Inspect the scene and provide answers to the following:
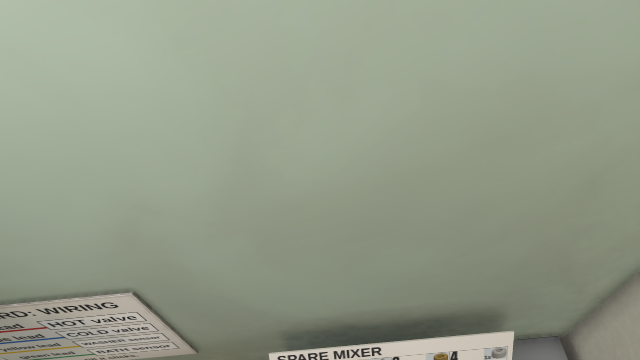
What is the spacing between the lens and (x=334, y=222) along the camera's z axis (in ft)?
1.699

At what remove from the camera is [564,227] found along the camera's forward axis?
564 millimetres

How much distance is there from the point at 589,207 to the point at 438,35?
1.169 ft

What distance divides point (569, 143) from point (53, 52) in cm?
47.1

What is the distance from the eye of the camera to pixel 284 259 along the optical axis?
58.5 centimetres

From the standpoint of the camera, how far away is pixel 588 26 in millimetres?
321

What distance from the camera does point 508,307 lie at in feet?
2.598

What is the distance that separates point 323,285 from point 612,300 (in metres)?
0.553

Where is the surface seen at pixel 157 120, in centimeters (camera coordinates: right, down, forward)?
(-14.3, -5.2, 36.8)

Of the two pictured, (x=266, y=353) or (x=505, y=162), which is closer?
(x=505, y=162)

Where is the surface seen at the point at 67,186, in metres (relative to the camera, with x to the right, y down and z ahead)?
(-0.260, 0.007, 0.431)

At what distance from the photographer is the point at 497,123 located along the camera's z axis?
39.8 centimetres

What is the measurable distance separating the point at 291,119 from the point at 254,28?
0.094 m

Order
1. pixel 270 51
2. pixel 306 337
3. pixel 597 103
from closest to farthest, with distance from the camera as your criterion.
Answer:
pixel 270 51, pixel 597 103, pixel 306 337

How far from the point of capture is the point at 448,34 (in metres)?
0.318

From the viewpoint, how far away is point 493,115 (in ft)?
1.277

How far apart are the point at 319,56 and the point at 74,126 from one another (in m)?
0.225

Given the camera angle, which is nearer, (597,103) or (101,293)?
(597,103)

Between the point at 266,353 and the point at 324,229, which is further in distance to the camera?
the point at 266,353

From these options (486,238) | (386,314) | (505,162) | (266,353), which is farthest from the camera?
(266,353)

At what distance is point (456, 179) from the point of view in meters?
0.464

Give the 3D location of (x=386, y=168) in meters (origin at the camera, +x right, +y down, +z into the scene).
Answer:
(0.070, -0.012, 0.441)

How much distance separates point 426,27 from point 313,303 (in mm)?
527
